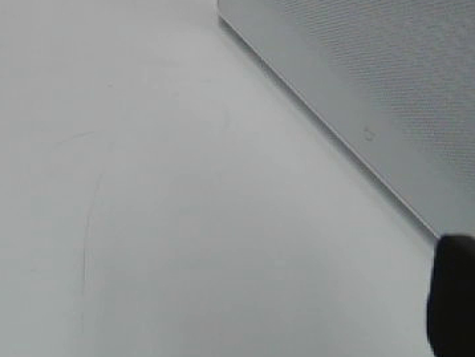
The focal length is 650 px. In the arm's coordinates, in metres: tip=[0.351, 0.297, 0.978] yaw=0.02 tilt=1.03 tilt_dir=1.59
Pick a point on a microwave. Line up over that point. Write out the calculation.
Microwave: at (418, 28)
Spot straight below the gripper: below the picture
Offset right in the picture ≈ 0.129 m
Offset up in the picture ≈ 0.211 m
Picture right, in the arm's axes = (cos(yaw), sin(yaw)) = (cos(0.02), sin(0.02)) = (1.000, 0.020)
Picture up, in the arm's axes = (-sin(yaw), cos(yaw)) = (-0.020, 1.000)
Move = offset right * picture right + offset up * picture up = 0.129 * (1.000, 0.020) + 0.211 * (-0.020, 1.000) = (0.125, 0.214) m
Goal = tip + move = (0.351, 0.297) + (0.125, 0.214) = (0.476, 0.511) m
Distance to move = sqrt(0.125^2 + 0.214^2) = 0.248 m
Lined up already (within 0.02 m)? 0.248 >= 0.02, so no
